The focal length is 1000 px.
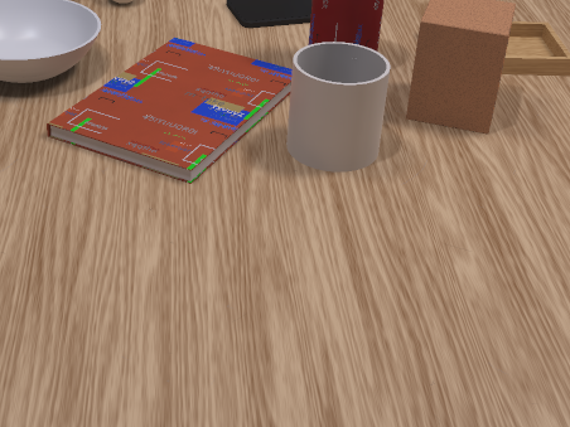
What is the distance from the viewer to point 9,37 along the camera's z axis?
0.967 m

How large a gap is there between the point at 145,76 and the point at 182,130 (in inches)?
4.11

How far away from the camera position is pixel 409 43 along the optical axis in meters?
1.039

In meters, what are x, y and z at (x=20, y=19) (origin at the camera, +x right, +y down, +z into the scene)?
(-0.260, -0.191, 0.973)

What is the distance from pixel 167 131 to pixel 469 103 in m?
0.266

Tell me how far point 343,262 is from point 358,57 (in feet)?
0.679

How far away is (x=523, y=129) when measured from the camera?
90.1 centimetres

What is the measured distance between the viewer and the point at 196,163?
0.792 metres

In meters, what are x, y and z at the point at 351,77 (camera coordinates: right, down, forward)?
(0.057, -0.116, 0.852)

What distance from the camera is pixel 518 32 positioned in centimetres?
106.0

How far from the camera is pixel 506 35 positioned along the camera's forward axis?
32.87 inches

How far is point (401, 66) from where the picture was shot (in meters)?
0.993

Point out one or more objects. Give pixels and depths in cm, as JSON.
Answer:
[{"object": "book", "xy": [175, 108], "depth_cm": 86.3}, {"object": "mug", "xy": [336, 110], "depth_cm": 78.8}]

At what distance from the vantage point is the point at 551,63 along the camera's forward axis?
3.243ft

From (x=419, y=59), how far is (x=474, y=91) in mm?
55
